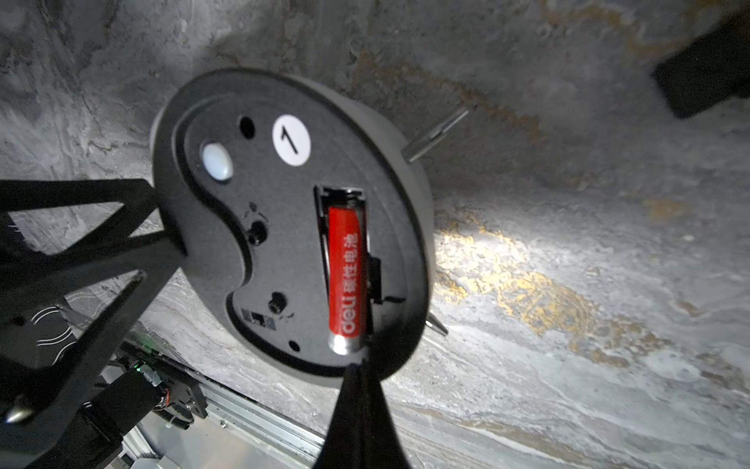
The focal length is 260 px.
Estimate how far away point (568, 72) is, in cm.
8.4
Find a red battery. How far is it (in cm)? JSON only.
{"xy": [347, 277], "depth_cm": 8.2}
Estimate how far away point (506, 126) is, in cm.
9.6
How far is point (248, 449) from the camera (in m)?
0.357
